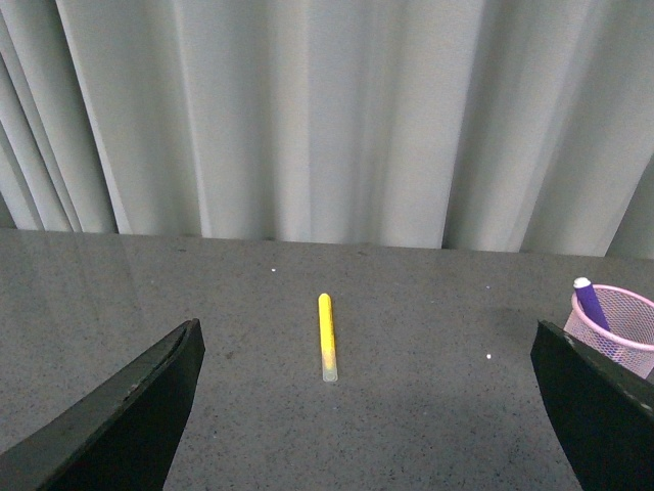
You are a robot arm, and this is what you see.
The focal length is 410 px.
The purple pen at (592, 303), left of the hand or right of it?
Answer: right
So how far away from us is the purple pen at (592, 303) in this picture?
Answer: about 39.8 centimetres
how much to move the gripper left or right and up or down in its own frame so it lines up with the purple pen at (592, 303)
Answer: right 25.3 centimetres / down 17.3 centimetres
